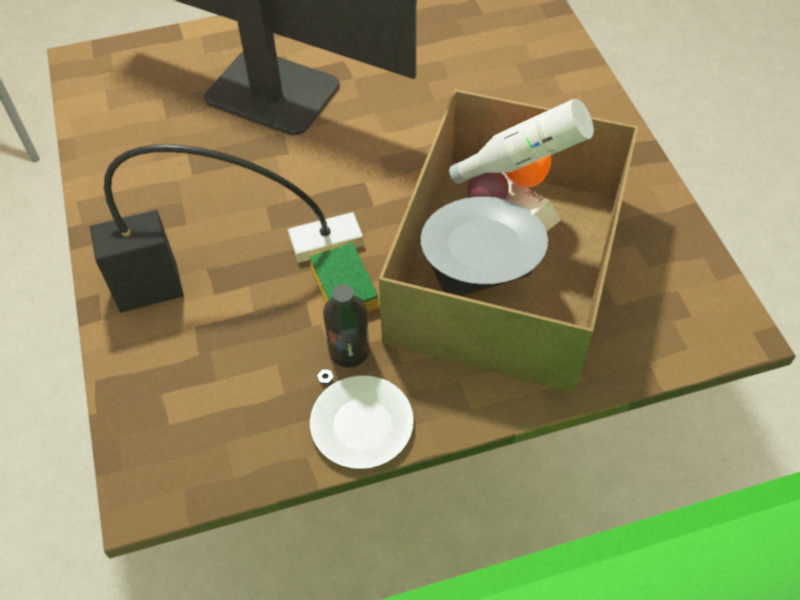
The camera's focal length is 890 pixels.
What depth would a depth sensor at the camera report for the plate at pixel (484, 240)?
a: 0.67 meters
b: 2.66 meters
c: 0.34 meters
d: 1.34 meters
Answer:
d
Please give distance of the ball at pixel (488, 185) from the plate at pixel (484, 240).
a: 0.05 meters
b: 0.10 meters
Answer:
b
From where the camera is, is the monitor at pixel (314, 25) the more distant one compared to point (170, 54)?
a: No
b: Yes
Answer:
a
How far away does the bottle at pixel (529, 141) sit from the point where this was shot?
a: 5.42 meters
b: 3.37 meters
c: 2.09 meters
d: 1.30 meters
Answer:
d
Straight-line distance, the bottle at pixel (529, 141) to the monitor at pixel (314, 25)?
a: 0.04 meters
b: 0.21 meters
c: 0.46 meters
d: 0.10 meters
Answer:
c
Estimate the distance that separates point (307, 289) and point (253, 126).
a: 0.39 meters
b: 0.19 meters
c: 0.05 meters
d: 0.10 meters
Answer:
a
